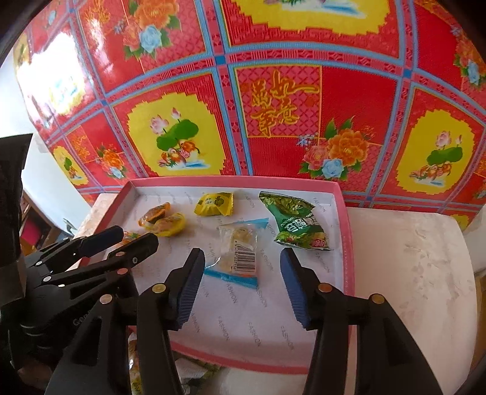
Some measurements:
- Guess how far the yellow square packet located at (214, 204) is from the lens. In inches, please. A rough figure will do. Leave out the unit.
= 8
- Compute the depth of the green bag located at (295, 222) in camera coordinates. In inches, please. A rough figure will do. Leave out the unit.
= 6
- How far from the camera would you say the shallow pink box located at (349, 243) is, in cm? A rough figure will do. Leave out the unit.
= 13
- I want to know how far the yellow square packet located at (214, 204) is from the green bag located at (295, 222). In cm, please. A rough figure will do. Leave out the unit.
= 9
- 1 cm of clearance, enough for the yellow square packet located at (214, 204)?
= No
